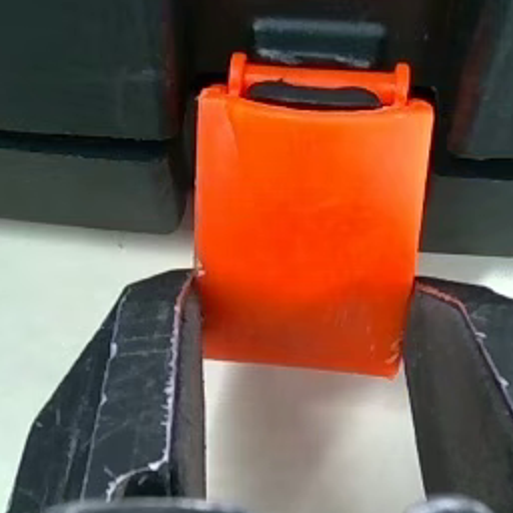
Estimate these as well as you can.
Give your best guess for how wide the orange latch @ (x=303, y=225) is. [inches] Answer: Around 1.0 inches across.
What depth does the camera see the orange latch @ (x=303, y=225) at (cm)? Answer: 9.1 centimeters, roughly.
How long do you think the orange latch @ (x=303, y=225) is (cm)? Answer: around 3.7 centimeters
